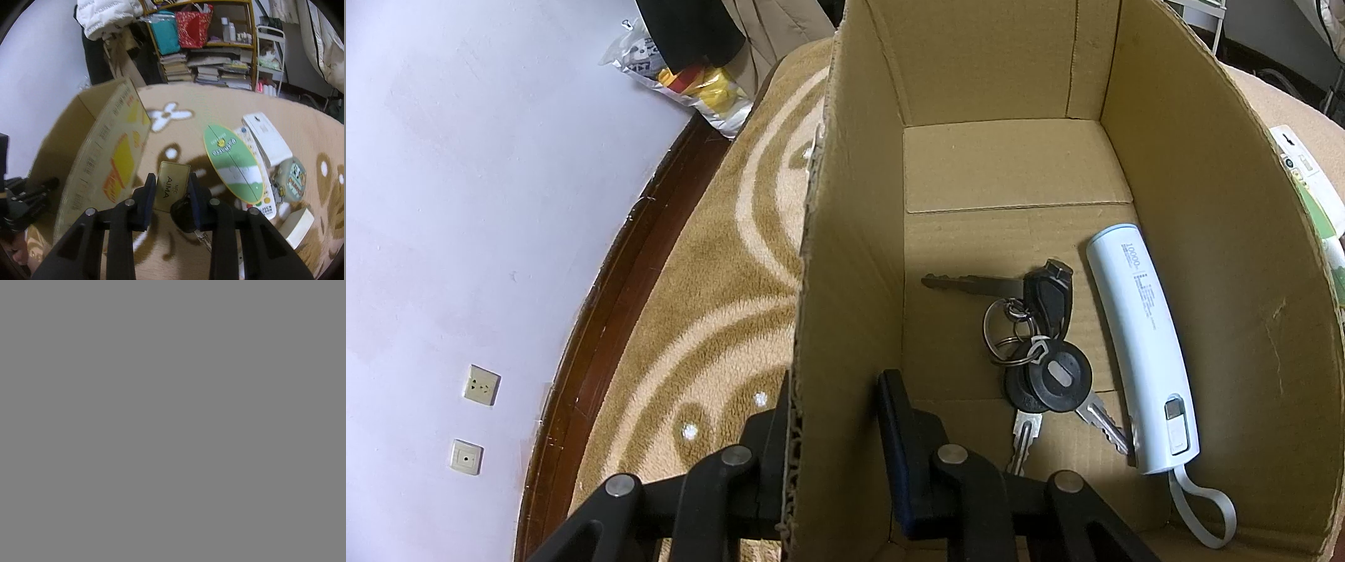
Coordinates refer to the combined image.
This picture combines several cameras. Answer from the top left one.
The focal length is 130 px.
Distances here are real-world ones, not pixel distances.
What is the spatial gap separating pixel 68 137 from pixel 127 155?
0.470 ft

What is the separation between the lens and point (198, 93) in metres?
0.31

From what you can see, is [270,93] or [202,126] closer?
[202,126]

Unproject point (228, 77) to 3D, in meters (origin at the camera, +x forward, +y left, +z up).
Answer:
(0.825, -0.420, 0.476)

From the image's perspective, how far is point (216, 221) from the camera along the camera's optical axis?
0.201 ft

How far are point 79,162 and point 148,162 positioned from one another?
12.6cm

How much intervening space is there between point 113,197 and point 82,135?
171mm

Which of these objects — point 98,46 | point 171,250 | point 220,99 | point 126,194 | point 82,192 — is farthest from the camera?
point 98,46

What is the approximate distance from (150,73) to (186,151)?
103.4 centimetres

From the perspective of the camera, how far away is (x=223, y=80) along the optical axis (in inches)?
33.67

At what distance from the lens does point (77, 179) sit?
9.5 centimetres

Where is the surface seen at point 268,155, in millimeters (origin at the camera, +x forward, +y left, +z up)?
(155, -141, -19)

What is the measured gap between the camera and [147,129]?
0.25 m

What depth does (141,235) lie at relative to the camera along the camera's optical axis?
14.7 cm

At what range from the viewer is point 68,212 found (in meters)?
0.08

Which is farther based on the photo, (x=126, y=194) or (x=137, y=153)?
(x=137, y=153)

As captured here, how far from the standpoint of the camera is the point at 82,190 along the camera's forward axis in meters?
0.10
